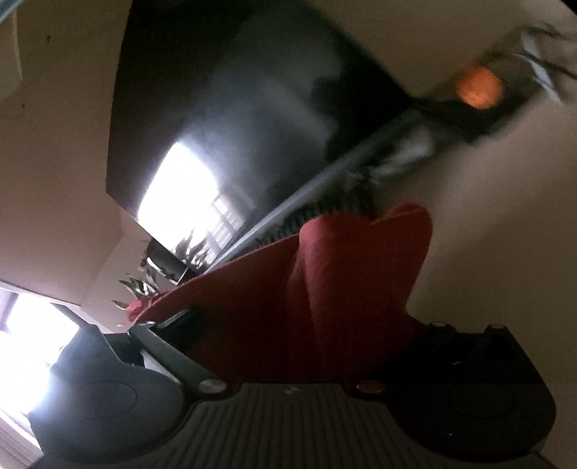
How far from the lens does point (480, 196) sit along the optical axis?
9.11 inches

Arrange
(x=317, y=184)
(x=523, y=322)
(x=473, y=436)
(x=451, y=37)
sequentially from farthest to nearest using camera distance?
1. (x=317, y=184)
2. (x=451, y=37)
3. (x=523, y=322)
4. (x=473, y=436)

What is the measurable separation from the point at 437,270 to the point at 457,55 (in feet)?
0.858

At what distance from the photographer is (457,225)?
243 millimetres

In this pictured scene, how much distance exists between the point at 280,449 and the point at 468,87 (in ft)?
1.242

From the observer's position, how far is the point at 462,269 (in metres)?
0.213

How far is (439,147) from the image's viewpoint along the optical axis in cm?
31.3

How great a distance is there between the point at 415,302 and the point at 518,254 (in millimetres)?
110

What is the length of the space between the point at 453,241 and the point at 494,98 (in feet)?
0.652

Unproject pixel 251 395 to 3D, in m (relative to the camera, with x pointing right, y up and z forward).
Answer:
(-0.010, -0.034, 0.055)

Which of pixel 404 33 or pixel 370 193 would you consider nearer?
pixel 404 33

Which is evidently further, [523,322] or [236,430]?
[523,322]

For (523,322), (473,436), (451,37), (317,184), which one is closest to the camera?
(473,436)

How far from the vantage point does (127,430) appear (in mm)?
39

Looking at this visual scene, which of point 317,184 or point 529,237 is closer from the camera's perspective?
point 529,237

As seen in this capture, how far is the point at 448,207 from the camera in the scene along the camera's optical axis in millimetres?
265

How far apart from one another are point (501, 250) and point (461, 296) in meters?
0.054

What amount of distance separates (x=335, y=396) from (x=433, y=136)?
1.175ft

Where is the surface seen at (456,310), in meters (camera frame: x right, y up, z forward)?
(0.135, -0.054, 0.196)

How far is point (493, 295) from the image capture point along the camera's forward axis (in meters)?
0.172

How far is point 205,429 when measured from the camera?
43 millimetres

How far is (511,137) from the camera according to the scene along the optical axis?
0.219 meters

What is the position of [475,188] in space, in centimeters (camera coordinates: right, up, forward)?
(19.2, 6.2, 24.1)
